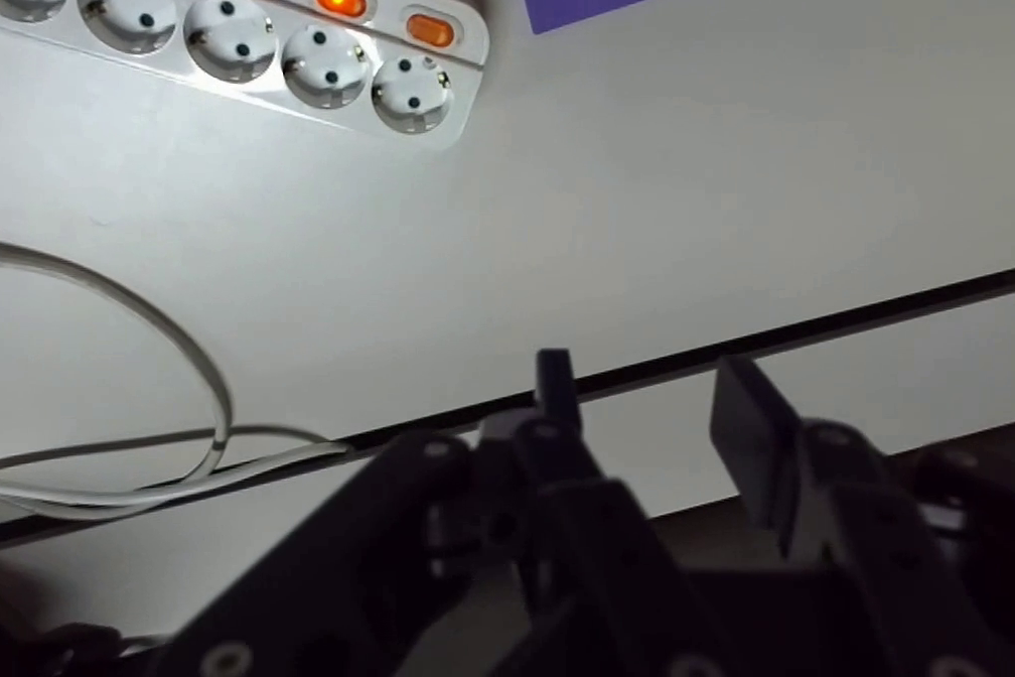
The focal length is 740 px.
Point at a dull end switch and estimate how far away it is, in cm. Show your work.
Position in the image: (428, 30)
Opposite edges: (408, 20), (454, 40)
Size in the image = sqrt((454 - 408)**2 + (40 - 20)**2) = 50 px
True size ~ 2.3 cm
Distance from the camera = focal length * true size / size in the image = 740 * 2.3 / 50 = 34.0 cm
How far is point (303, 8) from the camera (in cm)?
33.4
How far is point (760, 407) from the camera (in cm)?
14.4
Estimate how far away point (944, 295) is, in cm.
56.5
